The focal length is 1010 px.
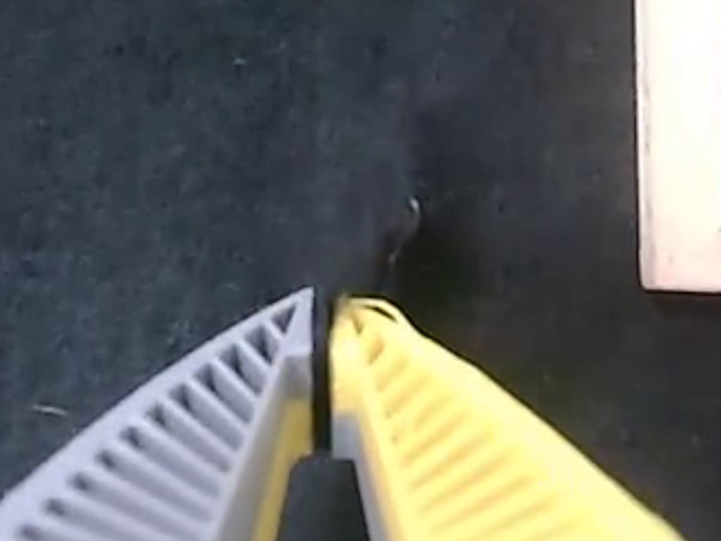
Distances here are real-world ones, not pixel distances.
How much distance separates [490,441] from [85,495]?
1.56 inches

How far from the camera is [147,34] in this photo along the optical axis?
145 millimetres

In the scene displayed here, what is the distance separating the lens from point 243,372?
0.392 ft

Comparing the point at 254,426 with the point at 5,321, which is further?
the point at 5,321

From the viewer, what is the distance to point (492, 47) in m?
0.140

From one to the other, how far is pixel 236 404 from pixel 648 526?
0.045 m

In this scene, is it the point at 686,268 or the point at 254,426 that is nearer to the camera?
the point at 254,426

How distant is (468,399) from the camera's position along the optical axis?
0.112 metres

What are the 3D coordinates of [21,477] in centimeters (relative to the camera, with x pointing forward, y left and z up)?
(14.6, 4.7, -2.9)

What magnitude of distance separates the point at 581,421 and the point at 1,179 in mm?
89

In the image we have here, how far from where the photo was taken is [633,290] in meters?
0.139

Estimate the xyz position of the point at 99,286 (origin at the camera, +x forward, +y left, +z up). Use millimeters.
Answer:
(145, 37, -2)

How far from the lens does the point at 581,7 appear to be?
0.457 feet

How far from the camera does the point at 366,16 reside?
0.142m

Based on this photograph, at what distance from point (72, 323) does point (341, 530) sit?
47 mm

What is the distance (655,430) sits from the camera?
5.45 inches

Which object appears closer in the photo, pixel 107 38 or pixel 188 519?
pixel 188 519

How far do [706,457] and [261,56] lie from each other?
82 millimetres

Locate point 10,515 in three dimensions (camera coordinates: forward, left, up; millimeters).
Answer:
(95, 31, -22)

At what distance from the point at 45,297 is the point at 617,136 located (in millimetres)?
84

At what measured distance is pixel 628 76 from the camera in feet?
0.455
